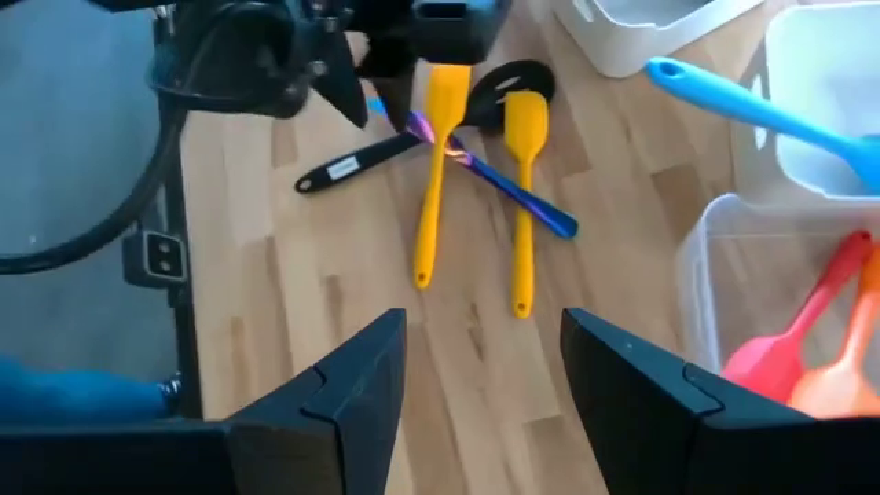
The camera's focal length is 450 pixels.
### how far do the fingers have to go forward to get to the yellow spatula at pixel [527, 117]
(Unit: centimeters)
Around 32.5 centimeters.

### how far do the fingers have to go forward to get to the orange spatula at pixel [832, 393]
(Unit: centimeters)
Around 11.5 centimeters.

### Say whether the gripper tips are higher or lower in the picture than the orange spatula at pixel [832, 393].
Higher.

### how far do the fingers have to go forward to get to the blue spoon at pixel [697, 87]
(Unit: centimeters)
Around 18.9 centimeters.

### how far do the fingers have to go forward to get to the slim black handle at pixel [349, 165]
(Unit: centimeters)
Around 33.1 centimeters.

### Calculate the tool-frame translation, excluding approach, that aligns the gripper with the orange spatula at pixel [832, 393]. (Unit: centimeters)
21.2 centimeters to the right; 11.4 centimeters down.

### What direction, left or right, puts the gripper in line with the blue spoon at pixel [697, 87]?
Right.

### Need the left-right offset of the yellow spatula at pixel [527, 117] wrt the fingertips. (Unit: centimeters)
6.0 centimeters to the right.

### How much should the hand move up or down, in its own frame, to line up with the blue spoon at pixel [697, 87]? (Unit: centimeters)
5.3 centimeters up.

